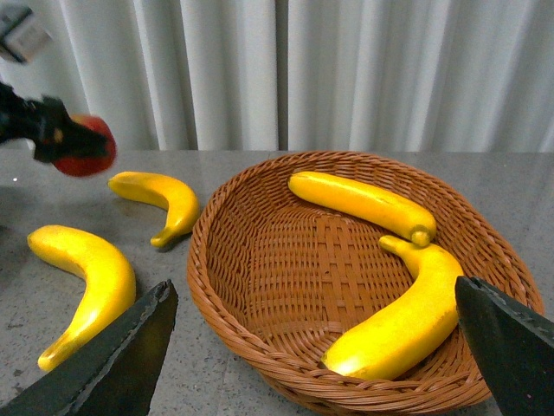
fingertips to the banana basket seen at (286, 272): 23.5 centimetres.
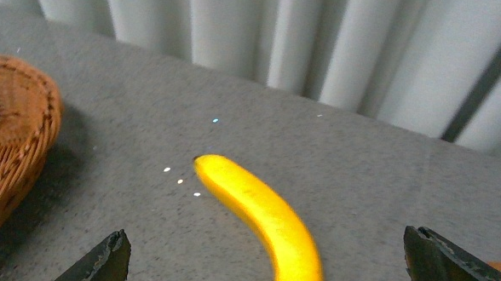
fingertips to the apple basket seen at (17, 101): 39.7 centimetres.
